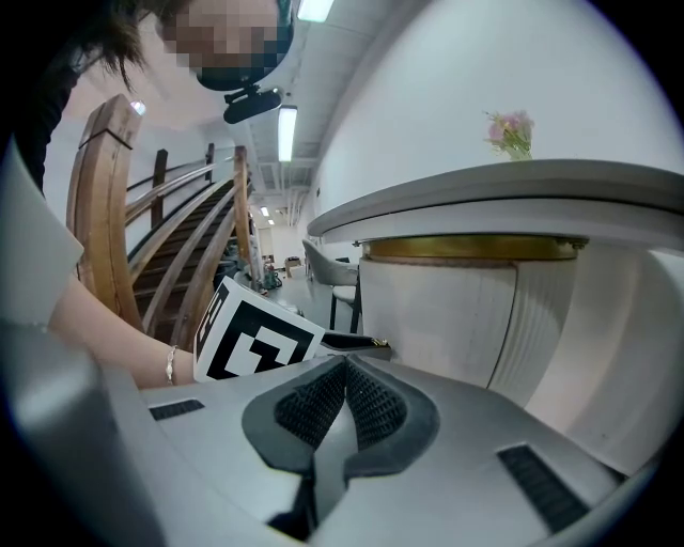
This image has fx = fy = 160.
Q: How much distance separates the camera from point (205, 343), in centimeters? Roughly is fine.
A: 7 cm
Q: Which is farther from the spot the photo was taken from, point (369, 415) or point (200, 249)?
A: point (200, 249)
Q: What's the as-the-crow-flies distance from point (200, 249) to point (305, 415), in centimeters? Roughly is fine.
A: 180 cm
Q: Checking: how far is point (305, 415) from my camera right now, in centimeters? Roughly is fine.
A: 6 cm
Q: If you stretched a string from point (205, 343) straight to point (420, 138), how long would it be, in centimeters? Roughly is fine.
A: 107 cm
